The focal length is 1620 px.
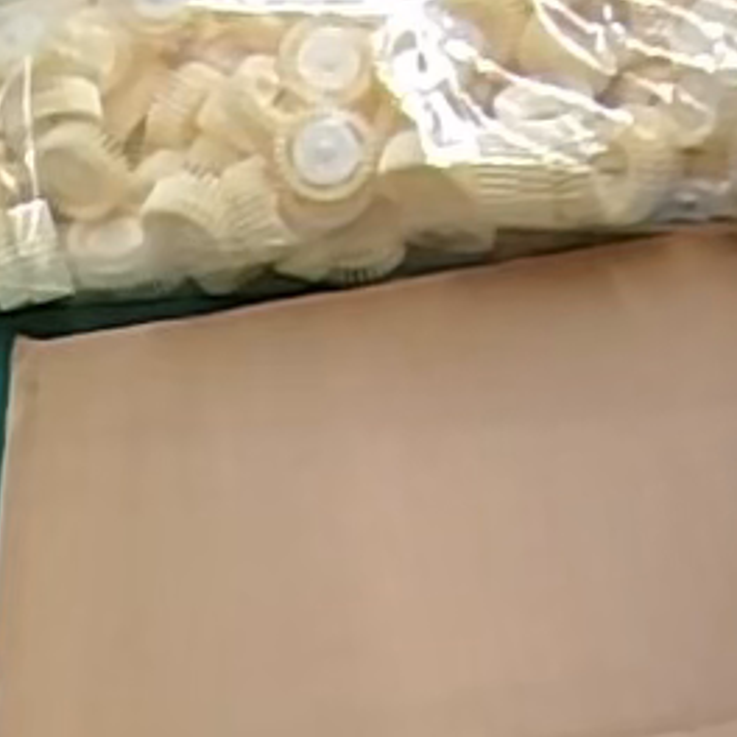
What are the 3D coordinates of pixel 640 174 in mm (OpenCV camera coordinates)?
(83, -59, 494)

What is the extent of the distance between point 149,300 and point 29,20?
98 millimetres

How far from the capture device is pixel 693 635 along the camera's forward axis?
0.398 m

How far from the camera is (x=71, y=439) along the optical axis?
18.85 inches

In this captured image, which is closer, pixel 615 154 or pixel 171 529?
pixel 171 529

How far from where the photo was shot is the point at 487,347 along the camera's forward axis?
0.491m

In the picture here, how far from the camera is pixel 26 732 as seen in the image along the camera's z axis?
15.46 inches

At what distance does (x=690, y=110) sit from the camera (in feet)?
1.592

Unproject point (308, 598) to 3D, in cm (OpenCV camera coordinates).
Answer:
(-1.5, 5.8, 41.9)

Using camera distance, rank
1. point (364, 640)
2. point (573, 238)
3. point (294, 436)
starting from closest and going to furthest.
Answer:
1. point (364, 640)
2. point (294, 436)
3. point (573, 238)

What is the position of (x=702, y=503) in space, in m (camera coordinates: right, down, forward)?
(0.086, 0.035, 0.426)

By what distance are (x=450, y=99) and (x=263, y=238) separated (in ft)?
0.236

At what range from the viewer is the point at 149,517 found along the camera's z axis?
44.9 cm

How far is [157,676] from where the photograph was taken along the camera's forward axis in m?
0.403

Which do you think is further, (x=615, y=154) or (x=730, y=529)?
(x=615, y=154)

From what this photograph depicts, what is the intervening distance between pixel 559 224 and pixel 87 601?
0.184m

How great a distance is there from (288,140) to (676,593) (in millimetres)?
181

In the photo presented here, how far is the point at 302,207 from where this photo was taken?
0.502m

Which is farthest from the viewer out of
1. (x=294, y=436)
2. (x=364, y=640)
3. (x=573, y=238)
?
(x=573, y=238)

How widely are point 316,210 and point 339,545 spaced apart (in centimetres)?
11.7

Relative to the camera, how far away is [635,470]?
1.443 ft

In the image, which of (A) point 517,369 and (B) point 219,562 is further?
(A) point 517,369

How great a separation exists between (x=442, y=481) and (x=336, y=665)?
6.8cm
